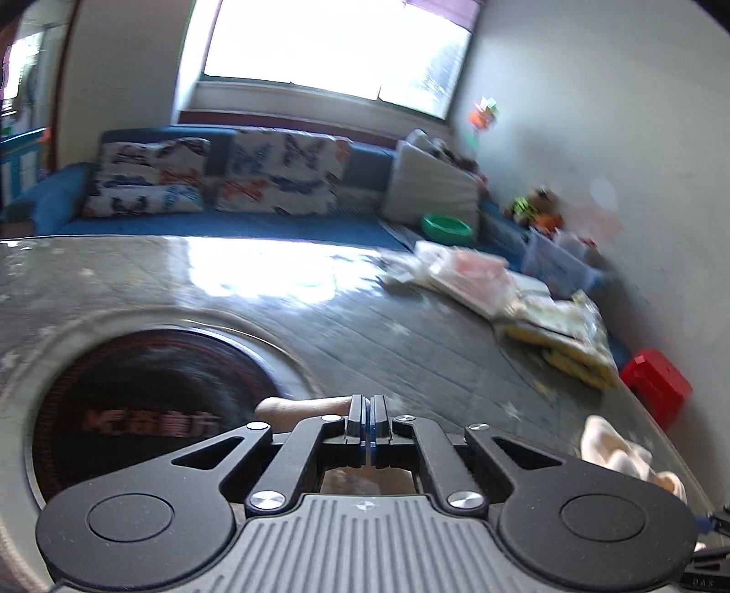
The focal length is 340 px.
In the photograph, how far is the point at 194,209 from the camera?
1368 millimetres

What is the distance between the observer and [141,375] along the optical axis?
0.245 m

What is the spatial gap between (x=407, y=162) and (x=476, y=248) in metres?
0.632

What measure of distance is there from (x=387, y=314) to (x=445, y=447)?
0.336m

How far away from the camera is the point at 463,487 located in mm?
64

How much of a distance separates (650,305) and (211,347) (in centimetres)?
170.6

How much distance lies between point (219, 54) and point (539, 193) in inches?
95.00

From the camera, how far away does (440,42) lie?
2131 millimetres

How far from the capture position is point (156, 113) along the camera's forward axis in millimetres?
1314

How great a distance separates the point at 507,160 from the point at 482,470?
2414 millimetres

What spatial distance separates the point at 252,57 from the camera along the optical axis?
184.2 centimetres

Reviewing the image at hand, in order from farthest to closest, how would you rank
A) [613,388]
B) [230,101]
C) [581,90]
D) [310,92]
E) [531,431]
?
[310,92], [230,101], [581,90], [613,388], [531,431]

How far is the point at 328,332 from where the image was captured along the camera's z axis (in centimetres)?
36.0

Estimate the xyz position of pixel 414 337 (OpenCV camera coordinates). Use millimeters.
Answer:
(55, 20, 390)

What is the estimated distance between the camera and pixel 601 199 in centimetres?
139.1

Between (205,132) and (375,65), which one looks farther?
(375,65)

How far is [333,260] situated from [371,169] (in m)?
1.498

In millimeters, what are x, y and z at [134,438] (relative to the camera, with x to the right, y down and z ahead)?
(-173, 87, 198)

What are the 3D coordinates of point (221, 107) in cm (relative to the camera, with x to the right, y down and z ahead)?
(-99.7, -146.2, 183.0)

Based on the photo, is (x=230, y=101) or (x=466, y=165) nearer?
(x=230, y=101)

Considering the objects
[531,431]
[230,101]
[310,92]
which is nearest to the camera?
[531,431]

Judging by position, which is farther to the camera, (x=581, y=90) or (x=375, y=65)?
(x=375, y=65)

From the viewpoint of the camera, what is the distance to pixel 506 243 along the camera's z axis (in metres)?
1.777
